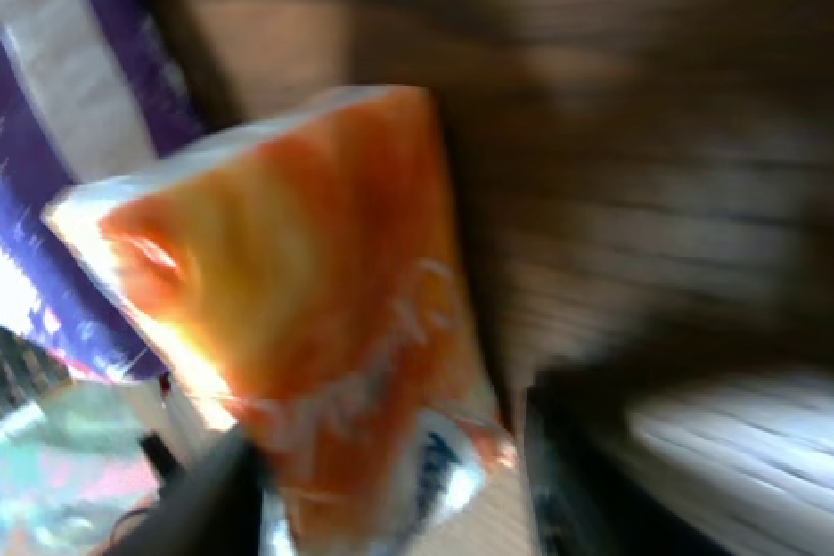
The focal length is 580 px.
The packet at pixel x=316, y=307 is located 3 centimeters from the end effector's fingertips.
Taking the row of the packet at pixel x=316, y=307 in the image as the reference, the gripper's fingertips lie below it.
